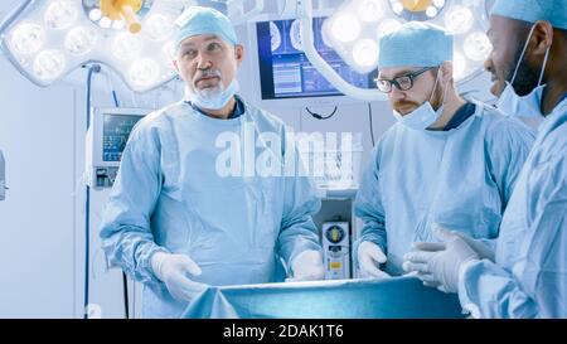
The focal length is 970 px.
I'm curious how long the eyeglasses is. 0.17 meters
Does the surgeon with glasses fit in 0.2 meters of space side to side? no
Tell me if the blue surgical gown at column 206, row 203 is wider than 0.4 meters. yes
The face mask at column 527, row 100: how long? 0.21 meters
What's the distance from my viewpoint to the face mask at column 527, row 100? 2.21 meters
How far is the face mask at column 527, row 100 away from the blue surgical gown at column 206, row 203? 0.90 meters
